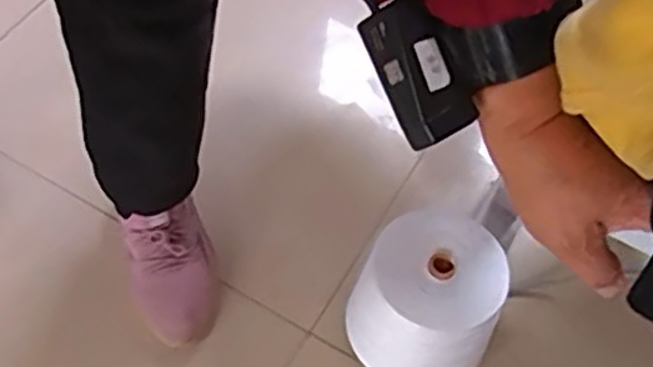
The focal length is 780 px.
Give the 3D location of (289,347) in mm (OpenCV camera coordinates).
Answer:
(-43, 189, 893)

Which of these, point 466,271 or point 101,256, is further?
point 101,256

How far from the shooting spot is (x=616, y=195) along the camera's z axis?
38.8 centimetres

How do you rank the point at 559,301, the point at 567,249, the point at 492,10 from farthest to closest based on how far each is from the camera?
the point at 559,301 > the point at 567,249 > the point at 492,10

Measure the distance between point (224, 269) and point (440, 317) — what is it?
294 millimetres

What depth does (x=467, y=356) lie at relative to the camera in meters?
0.800

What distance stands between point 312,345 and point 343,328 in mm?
40

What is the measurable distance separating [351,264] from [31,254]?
38.4 cm

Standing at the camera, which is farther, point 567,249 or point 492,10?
point 567,249

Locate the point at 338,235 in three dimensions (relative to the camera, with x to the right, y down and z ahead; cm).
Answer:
(1.5, 6.3, 94.8)

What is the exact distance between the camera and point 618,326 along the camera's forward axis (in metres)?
0.944

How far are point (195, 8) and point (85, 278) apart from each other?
1.408 ft

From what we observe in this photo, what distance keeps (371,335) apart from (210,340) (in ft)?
0.646

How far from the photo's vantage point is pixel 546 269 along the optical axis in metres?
0.968

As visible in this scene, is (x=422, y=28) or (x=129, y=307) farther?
(x=129, y=307)

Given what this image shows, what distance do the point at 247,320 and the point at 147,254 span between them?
140 millimetres

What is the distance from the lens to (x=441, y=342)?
0.763m

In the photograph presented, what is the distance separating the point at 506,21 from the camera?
14.61 inches

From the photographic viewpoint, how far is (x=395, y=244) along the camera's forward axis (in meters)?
0.771

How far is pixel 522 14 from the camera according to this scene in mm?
359

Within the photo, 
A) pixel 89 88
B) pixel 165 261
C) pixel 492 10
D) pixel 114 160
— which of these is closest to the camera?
pixel 492 10

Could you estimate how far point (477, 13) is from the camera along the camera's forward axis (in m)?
0.364

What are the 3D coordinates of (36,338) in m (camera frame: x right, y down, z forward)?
(-0.330, 0.177, 0.878)
